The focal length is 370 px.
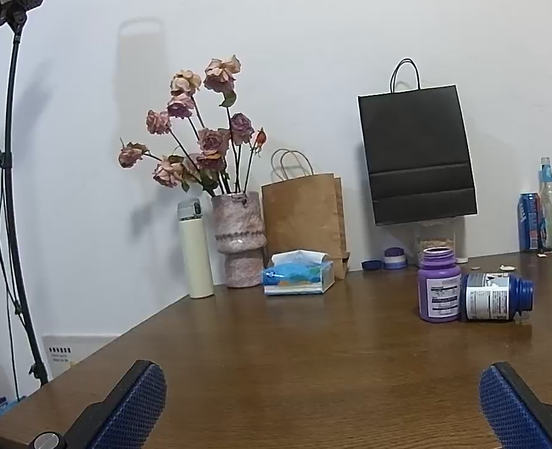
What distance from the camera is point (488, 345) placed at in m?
0.356

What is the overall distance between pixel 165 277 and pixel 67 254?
0.402 metres

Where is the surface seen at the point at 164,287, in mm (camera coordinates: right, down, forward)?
(-341, 186, 1087)

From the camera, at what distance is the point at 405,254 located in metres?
0.951

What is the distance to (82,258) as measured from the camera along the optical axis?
44.78 inches

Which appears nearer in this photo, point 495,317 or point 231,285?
point 495,317

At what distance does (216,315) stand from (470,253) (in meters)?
0.695

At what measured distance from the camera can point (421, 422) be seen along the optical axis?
24.9 centimetres

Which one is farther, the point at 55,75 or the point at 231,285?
the point at 55,75

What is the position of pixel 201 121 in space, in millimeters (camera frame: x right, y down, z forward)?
(-216, -293, 1026)

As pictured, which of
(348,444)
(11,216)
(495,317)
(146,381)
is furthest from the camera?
(11,216)

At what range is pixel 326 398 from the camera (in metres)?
0.318

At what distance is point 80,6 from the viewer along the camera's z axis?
3.632 ft

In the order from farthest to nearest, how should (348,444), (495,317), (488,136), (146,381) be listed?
(488,136) → (495,317) → (348,444) → (146,381)

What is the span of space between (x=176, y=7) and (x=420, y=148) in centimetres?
88.1

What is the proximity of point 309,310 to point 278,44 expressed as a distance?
75.8 cm

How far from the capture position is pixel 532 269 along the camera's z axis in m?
0.653

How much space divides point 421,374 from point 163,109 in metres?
1.010

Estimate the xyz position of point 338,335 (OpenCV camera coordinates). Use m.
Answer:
(0.084, 0.151, 0.487)

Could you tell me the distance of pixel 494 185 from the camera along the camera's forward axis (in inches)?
35.49

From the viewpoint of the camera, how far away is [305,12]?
96.9 cm

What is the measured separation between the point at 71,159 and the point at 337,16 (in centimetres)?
95.6

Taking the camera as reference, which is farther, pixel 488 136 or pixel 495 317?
pixel 488 136
